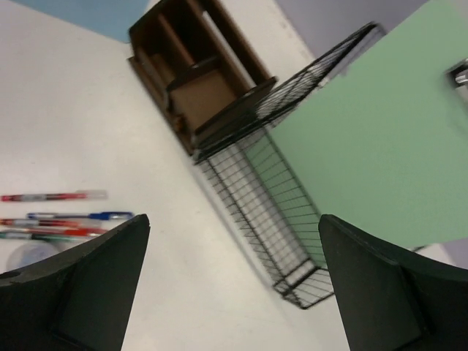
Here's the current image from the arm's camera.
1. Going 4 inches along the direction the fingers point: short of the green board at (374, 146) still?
Yes
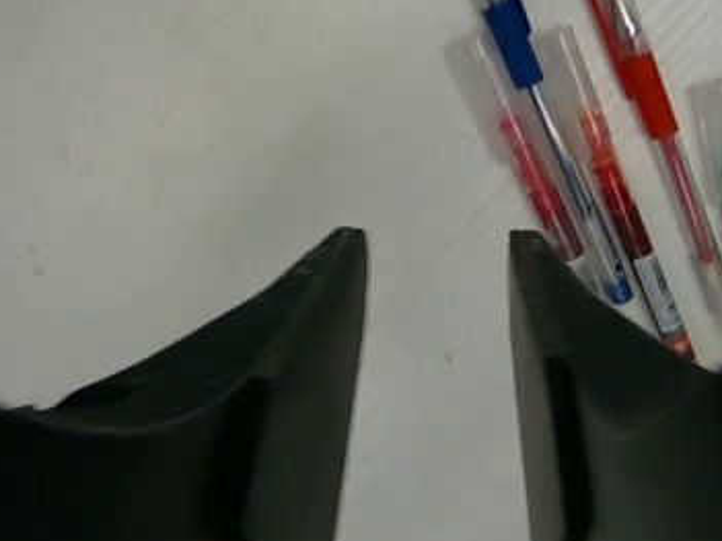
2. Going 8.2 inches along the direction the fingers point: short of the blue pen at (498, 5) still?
No
